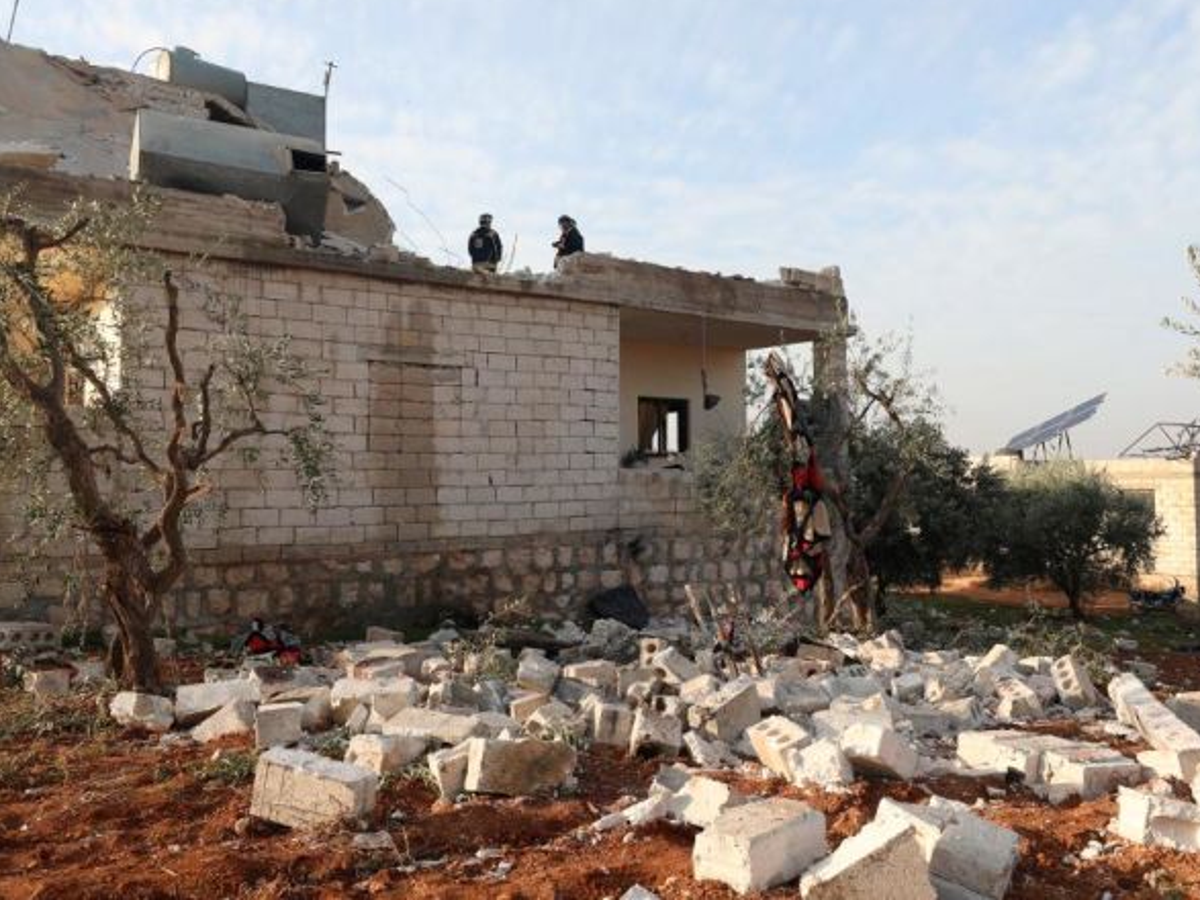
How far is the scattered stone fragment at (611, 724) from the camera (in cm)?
627.0
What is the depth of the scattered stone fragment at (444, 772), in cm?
508.6
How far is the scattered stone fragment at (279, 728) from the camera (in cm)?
595.3
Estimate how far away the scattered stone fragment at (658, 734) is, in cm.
609.0
